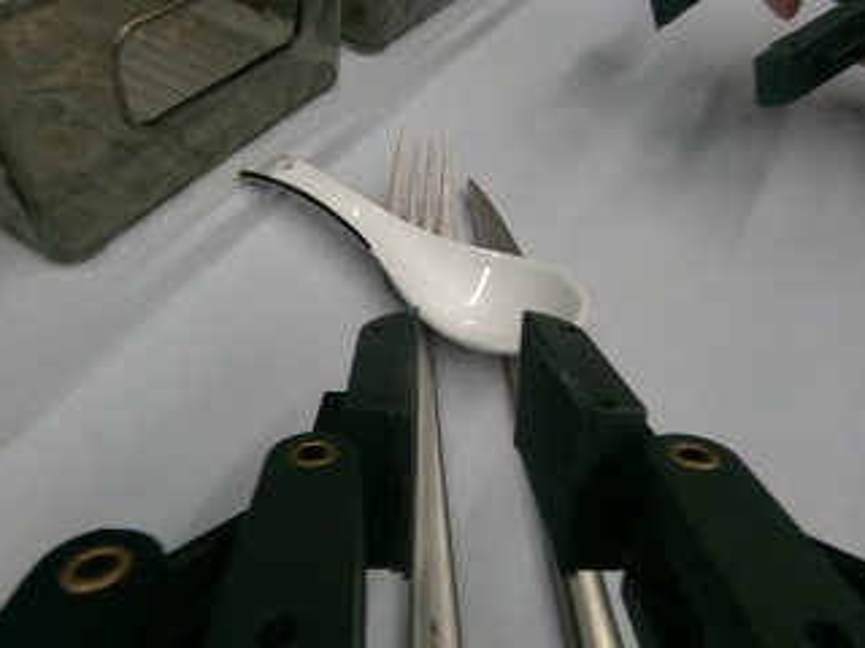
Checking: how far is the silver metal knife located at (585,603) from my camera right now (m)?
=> 0.136
